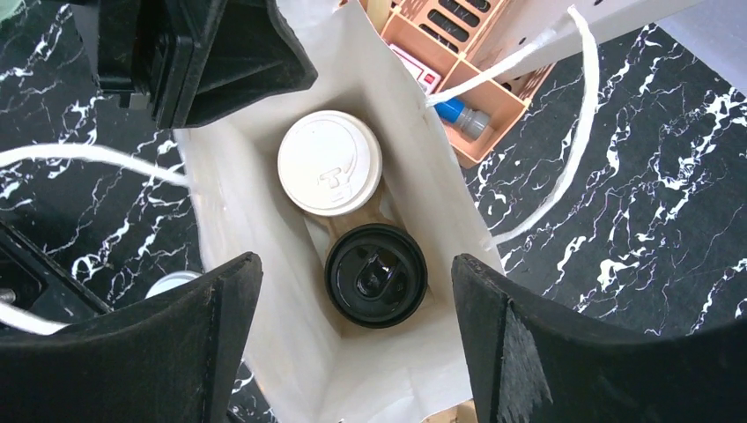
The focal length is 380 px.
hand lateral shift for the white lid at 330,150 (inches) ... left 1.0
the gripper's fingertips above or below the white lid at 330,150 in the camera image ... below
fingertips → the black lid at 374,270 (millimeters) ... 167
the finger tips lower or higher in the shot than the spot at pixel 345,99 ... lower
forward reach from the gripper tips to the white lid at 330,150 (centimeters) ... 16.1
